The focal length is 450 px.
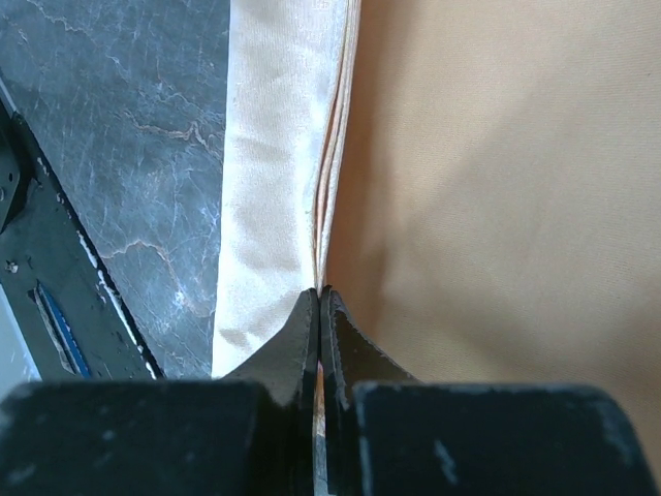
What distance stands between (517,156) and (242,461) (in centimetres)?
12.3

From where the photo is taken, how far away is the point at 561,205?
0.410ft

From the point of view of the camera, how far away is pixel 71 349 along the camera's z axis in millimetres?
286

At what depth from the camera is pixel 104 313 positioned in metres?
0.266

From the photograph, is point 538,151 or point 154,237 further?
point 154,237

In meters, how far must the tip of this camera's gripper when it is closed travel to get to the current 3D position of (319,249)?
0.018

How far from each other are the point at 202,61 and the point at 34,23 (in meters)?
0.178

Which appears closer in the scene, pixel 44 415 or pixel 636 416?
pixel 44 415

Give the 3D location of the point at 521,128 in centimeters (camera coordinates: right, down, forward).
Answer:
(5.5, -3.5, 12.9)

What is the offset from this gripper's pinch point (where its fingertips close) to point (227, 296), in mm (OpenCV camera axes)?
(-38, 2, 28)

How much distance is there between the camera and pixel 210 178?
0.206 m

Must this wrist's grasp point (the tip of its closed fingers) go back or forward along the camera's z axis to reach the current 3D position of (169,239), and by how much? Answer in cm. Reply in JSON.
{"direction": "forward", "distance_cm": 7.6}

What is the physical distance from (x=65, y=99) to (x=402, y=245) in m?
0.246

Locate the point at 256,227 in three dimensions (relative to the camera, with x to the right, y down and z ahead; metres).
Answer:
(-0.028, -0.008, 0.170)

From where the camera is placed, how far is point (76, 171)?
0.274m

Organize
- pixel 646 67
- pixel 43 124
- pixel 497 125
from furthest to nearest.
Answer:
pixel 43 124
pixel 497 125
pixel 646 67

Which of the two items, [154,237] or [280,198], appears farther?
[154,237]

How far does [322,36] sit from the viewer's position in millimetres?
154

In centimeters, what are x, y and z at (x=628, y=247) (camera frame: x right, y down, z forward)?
(7.8, 0.0, 11.7)

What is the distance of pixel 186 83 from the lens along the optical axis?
21.1 cm

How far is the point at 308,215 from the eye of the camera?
0.155 m

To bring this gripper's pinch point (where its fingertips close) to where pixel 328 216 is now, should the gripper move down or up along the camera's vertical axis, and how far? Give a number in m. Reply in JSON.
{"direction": "up", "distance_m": 0.028}

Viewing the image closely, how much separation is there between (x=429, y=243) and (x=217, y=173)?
0.346ft

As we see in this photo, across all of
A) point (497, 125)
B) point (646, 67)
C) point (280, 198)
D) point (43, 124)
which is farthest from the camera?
point (43, 124)

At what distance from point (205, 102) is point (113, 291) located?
0.422 ft

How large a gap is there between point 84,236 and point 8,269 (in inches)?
3.73

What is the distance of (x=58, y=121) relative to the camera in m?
0.284
